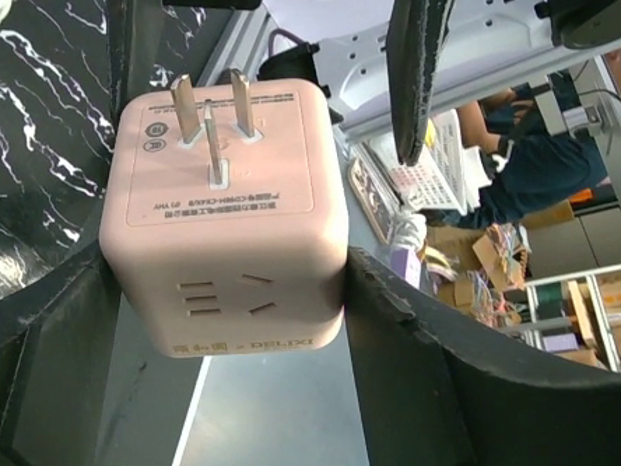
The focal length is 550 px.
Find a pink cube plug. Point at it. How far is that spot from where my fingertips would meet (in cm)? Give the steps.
Where the fingertips would meet: pixel (232, 252), depth ≈ 14.9 cm
Pink cube plug: pixel (224, 217), depth ≈ 12.0 cm
Forward = object depth − fingertip depth = 12.0 − 14.9 = -2.9 cm
Right of the fingertips ≈ -0.1 cm
Down from the fingertips ≈ -1.1 cm
Distance = √(forward² + right² + down²) = √((-2.9)² + (-0.1)² + (-1.1)²) = 3.1 cm
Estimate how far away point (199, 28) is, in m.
0.67
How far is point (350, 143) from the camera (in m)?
0.95
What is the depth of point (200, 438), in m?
0.46
